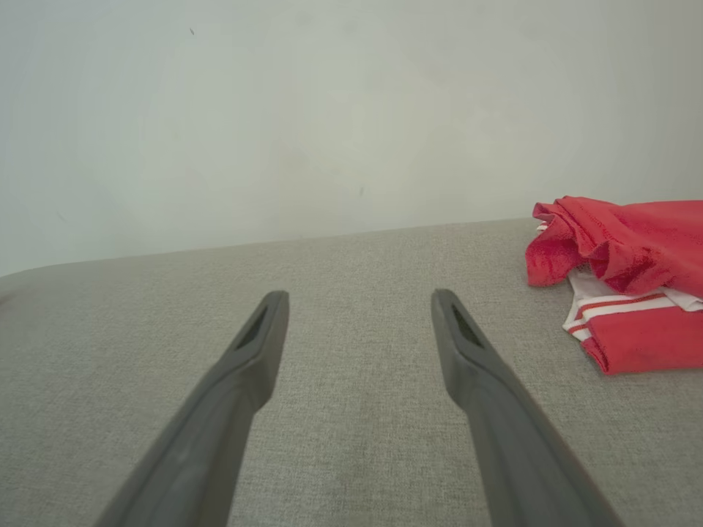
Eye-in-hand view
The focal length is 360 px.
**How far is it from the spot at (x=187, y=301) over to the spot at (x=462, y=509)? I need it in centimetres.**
26.1 centimeters.

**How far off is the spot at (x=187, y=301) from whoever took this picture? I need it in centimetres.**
30.8 centimeters.

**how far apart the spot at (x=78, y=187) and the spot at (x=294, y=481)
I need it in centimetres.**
66.6 centimeters.

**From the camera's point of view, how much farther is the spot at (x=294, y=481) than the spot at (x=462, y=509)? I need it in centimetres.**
2.3 centimeters.

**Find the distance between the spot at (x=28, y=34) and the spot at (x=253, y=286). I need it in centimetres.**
54.0 centimeters.

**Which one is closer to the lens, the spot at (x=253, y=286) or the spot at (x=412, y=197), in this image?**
The spot at (x=253, y=286).

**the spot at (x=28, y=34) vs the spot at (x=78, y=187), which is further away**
The spot at (x=78, y=187).

